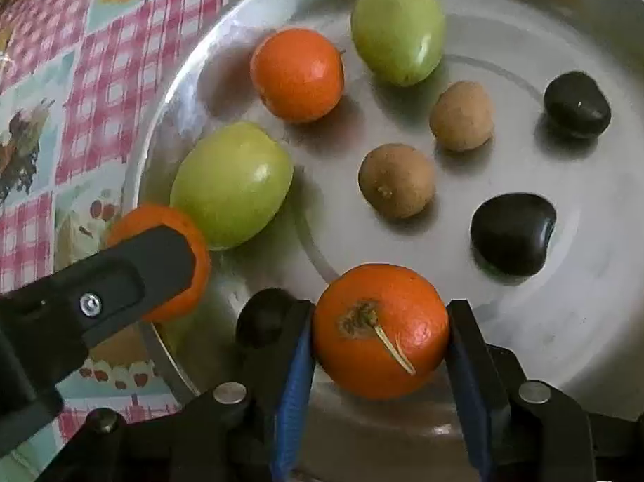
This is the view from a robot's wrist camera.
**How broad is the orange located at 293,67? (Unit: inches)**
1.3 inches

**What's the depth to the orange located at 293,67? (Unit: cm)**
15.3 centimetres

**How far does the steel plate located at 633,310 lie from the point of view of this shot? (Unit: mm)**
128 millimetres

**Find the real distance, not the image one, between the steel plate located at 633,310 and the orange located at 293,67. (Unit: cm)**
15.2 centimetres

